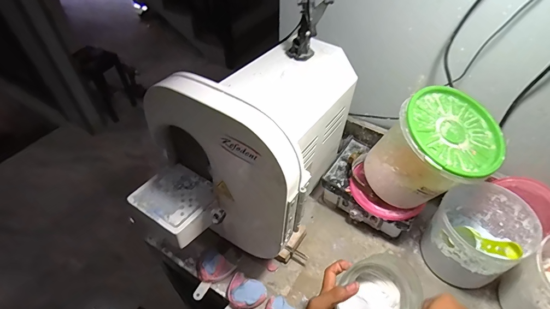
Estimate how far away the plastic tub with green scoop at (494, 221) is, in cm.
63.8
